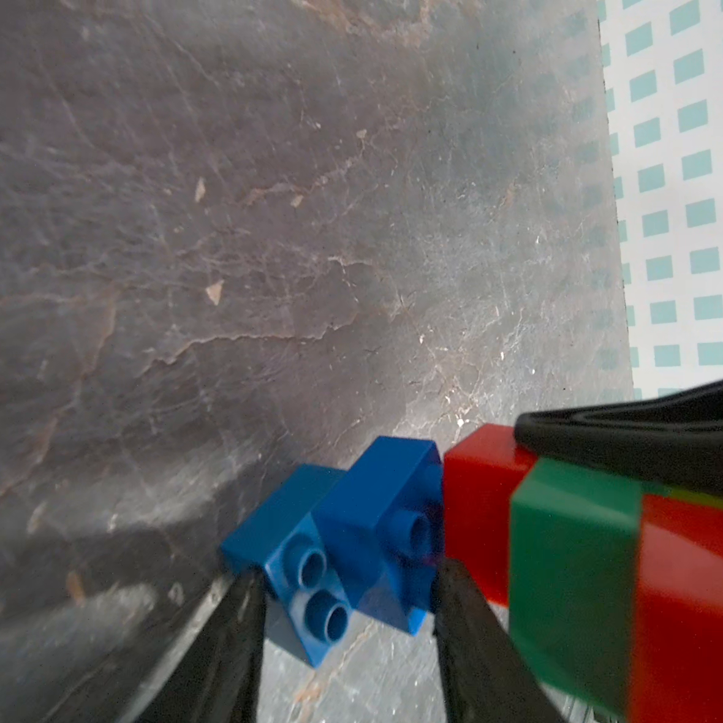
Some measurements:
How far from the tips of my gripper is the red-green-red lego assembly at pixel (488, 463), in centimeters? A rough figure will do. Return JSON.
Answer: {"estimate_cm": 4}
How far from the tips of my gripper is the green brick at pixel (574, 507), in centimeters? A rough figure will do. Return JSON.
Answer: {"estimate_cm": 5}
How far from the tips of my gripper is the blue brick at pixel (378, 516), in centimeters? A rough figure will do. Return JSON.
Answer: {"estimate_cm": 2}
